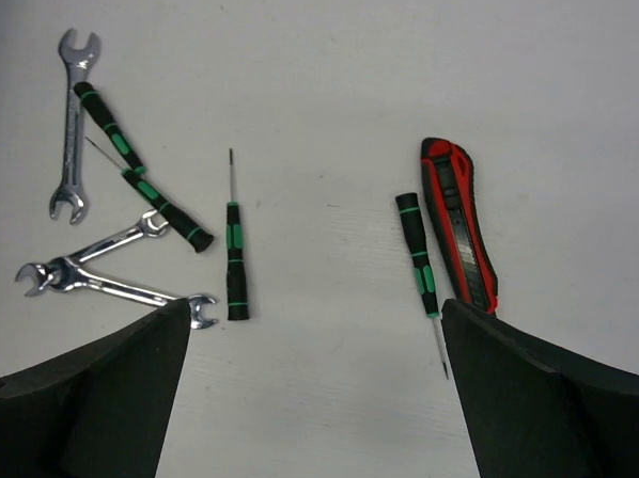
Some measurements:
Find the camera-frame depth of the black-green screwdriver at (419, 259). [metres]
0.322 metres
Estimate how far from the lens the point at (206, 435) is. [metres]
0.335 metres
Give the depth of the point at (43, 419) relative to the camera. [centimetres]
7.0 centimetres
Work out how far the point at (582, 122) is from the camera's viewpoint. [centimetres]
33.2 centimetres
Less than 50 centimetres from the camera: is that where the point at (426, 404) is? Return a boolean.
True
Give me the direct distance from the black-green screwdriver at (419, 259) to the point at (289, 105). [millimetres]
171 millimetres
